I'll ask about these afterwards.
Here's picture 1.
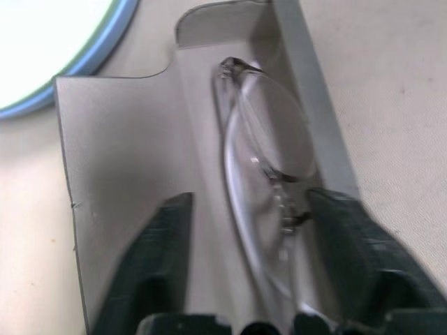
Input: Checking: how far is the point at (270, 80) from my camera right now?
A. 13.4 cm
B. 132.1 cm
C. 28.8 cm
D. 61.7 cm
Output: A
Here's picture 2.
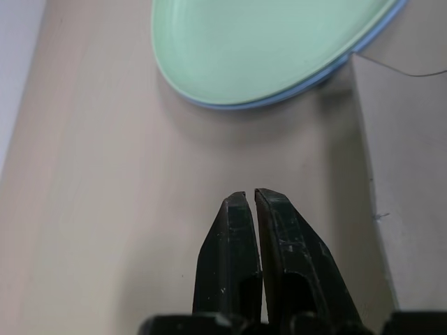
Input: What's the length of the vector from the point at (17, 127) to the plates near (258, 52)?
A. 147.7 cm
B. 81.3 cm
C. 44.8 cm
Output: C
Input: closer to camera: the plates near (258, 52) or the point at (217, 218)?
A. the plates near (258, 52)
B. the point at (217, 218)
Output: B
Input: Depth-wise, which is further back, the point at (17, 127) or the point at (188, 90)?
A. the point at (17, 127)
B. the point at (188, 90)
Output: A
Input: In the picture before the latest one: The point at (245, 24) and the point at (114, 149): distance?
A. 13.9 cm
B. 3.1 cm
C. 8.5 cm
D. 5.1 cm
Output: C
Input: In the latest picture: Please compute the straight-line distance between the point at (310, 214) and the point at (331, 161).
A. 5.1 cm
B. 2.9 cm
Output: B
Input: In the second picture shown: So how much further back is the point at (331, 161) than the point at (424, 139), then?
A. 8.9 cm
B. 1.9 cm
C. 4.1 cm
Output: C
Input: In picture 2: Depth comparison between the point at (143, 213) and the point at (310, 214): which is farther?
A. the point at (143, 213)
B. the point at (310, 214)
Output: A
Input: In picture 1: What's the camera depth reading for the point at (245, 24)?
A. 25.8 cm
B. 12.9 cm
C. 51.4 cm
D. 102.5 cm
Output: B
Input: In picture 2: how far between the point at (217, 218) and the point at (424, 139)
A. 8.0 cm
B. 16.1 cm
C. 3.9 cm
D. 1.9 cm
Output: A
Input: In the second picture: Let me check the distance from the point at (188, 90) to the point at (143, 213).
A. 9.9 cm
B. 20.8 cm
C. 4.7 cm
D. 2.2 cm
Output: A
